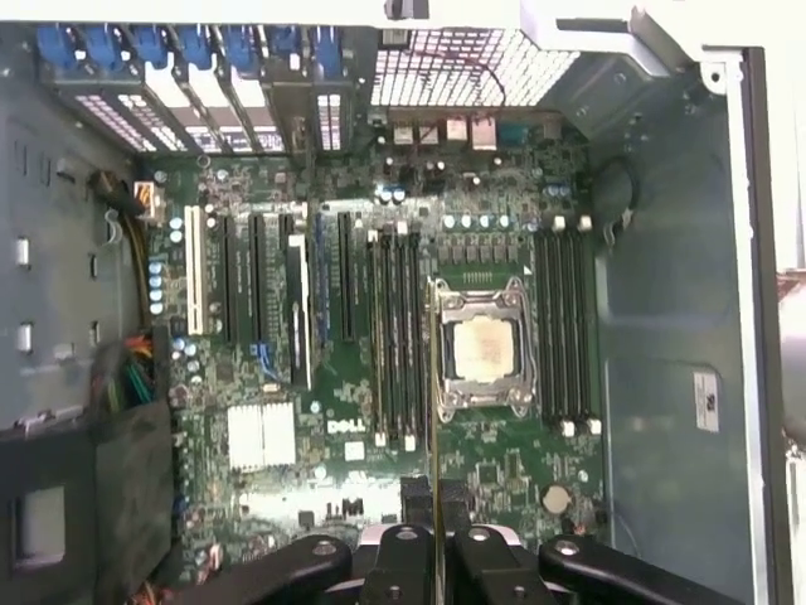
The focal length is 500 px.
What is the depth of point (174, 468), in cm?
33.8
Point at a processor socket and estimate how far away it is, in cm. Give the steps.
Position in the image: (485, 327)
Opposite edges: (483, 291), (487, 406)
Apparent span = √((487 − 483)² + (406 − 291)²) = 115 px
True span ≈ 8.3 cm
Depth = focal length × true span ÷ apparent span = 500 × 8.3 ÷ 115 = 36.1 cm
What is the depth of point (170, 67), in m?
0.239
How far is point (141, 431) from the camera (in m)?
0.276
